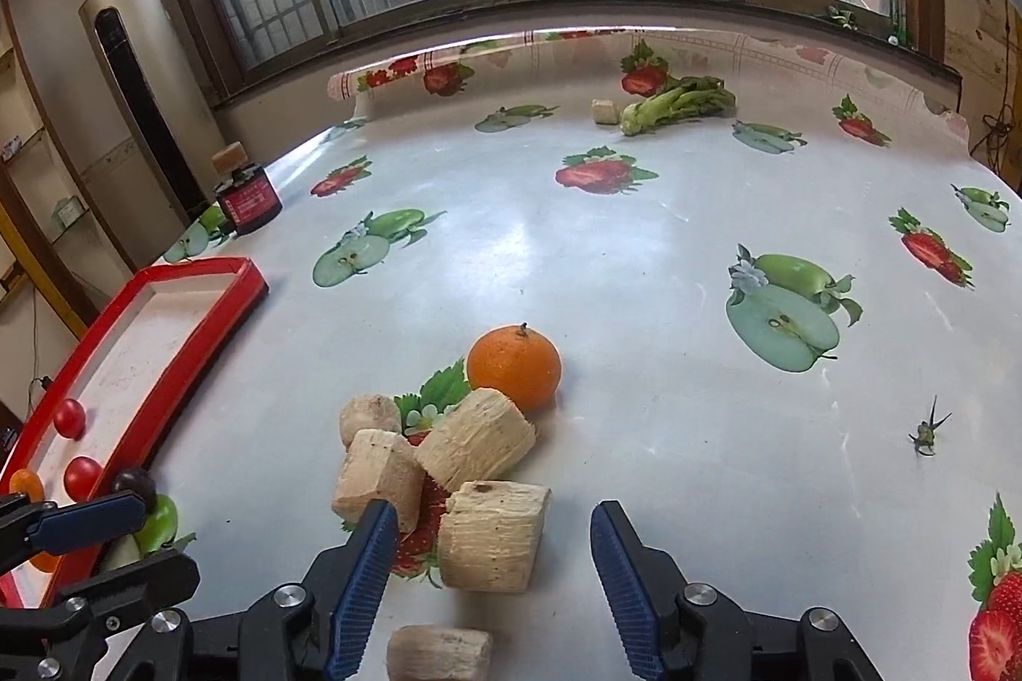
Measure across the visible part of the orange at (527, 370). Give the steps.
Physical size ≈ 3.5 cm
Endpoints: (473, 344), (558, 385)
Apparent size = √((558 − 473)² + (385 − 344)²) = 94 px
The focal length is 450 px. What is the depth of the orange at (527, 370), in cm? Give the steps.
Depth = focal length × physical size ÷ apparent size = 450 × 3.5 ÷ 94 = 16.8 cm
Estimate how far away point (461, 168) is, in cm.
34.2
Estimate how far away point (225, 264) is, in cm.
27.9
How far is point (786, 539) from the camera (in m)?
0.120
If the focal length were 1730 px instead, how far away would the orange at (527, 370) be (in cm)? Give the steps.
Depth = focal length × physical size ÷ apparent size = 1730 × 3.5 ÷ 94 = 64.4 cm
